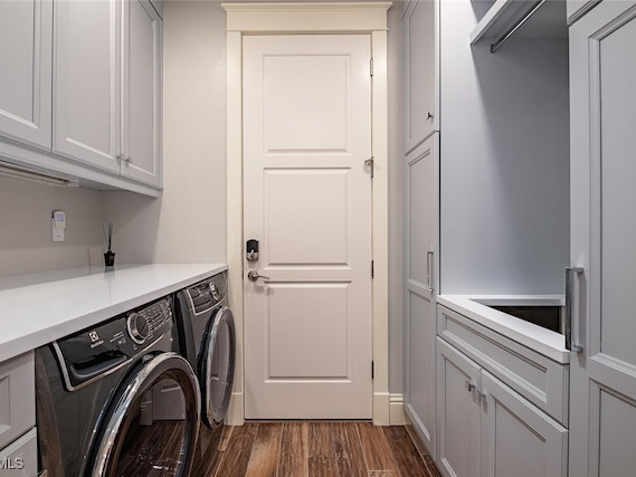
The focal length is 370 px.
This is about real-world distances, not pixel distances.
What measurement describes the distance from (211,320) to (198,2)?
1862 millimetres

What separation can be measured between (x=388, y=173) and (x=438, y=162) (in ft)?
1.96

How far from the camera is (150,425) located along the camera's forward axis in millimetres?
953

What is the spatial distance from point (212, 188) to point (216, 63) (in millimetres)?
748

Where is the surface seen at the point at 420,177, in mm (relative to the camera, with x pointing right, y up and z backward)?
(507, 305, -1830)

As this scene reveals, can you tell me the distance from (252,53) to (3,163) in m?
1.49

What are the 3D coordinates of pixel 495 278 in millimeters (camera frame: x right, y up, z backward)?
(748, -170, -1572)

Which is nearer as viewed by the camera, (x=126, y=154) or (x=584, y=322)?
(x=584, y=322)

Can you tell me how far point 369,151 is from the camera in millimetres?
2154

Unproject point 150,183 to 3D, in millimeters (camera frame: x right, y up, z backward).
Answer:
(-929, 303, -1984)

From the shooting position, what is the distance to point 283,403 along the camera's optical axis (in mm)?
2138

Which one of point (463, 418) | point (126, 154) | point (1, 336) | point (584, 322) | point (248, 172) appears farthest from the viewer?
point (248, 172)

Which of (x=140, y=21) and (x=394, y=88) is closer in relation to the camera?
(x=140, y=21)

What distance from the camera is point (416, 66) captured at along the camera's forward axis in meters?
1.92

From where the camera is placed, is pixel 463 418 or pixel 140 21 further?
pixel 140 21

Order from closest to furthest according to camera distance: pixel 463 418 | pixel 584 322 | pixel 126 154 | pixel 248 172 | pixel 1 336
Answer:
pixel 1 336 < pixel 584 322 < pixel 463 418 < pixel 126 154 < pixel 248 172

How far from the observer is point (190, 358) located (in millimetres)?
1367

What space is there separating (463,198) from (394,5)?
1.36 metres

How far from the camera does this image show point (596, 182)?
32.3 inches

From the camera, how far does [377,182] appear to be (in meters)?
2.15

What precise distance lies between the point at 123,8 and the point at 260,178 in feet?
3.36

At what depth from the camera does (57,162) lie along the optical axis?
122cm

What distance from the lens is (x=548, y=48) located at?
1547mm
